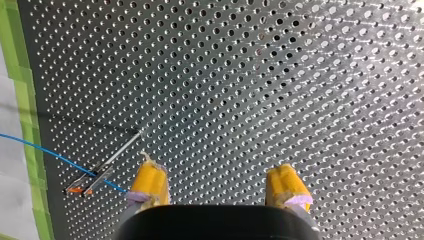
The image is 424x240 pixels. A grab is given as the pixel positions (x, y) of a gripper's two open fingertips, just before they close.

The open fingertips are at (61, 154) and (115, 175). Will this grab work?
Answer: No

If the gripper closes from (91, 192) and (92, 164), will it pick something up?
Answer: Yes

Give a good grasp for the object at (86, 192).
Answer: [[63, 178], [114, 174]]

